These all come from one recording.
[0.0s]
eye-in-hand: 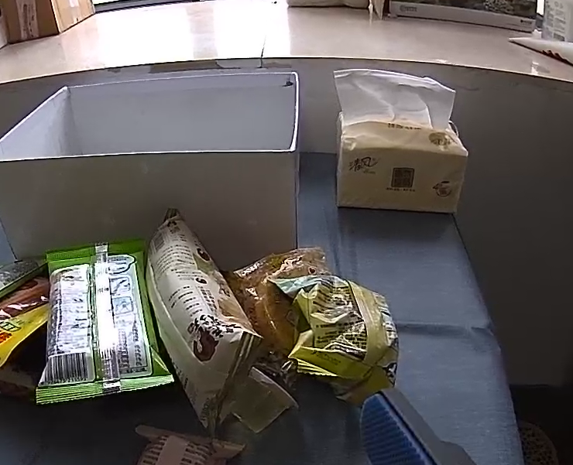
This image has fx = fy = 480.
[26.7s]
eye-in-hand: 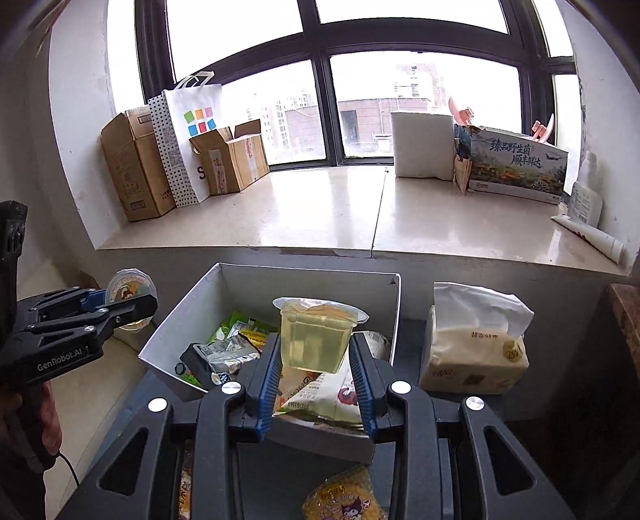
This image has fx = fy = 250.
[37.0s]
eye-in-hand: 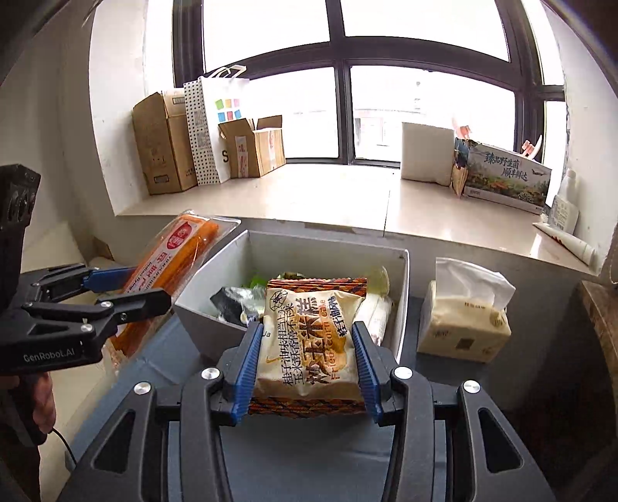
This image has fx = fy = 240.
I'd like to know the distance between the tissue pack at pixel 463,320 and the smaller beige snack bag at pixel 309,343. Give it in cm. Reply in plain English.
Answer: Approximately 26.9 centimetres.
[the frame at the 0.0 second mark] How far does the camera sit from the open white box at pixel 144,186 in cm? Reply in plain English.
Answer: Approximately 37.9 centimetres.
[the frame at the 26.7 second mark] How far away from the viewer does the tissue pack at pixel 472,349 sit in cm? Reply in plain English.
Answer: Somewhere near 23.5 centimetres.
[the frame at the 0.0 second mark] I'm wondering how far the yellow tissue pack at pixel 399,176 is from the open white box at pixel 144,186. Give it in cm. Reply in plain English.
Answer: Just about 25.8 centimetres.
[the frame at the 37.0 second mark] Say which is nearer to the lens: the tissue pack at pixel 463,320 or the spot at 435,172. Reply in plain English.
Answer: It looks like the tissue pack at pixel 463,320 is nearer.
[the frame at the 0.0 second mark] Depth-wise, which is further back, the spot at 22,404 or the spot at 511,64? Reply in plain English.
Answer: The spot at 511,64, it's more distant.
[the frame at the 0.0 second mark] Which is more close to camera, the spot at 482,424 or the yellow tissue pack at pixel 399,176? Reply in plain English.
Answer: The spot at 482,424 is closer to the camera.
